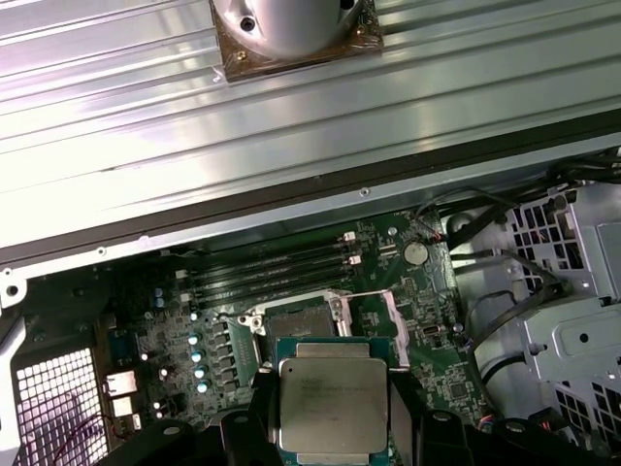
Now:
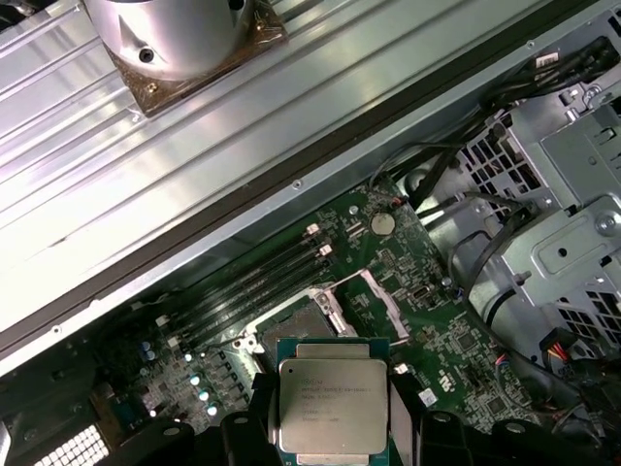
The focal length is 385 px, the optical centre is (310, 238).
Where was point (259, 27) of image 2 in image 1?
[359, 32]
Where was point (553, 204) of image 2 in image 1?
[590, 289]
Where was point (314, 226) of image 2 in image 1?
[352, 234]
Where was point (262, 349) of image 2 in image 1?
[264, 332]
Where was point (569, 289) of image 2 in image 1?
[577, 375]
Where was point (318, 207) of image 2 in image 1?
[360, 218]
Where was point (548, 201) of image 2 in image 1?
[585, 285]
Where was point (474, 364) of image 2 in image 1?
[459, 415]
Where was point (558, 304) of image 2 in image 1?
[558, 385]
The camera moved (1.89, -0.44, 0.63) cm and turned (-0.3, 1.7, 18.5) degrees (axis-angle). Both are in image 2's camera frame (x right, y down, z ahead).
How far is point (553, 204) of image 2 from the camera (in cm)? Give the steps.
In image 1: (590, 289)
Lens distortion: small
With the camera's turn undone = (590, 289) rotated by (0.3, -1.7, -18.5) degrees = (574, 198)
Parallax in x = 574 − 553 = 21 px
Pixels from centre = 574 − 310 = 264 px
Depth = (focal length × move right − pixels from centre × move ahead) / parallax = (385 × 1.89 − 264 × 0.63) / 21 = (727.65 − 166.32) / 21 = 561.33 / 21 = 26.7 cm
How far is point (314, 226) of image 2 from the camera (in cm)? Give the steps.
In image 1: (352, 234)
Lens distortion: small
With the camera's turn undone = (352, 234) rotated by (0.3, -1.7, -18.5) degrees = (337, 221)
Parallax in x = 337 − 314 = 23 px
Pixels from centre = 337 − 310 = 27 px
Depth = (focal length × move right − pixels from centre × move ahead) / parallax = (385 × 1.89 − 27 × 0.63) / 23 = (727.65 − 17.01) / 23 = 710.64 / 23 = 30.9 cm
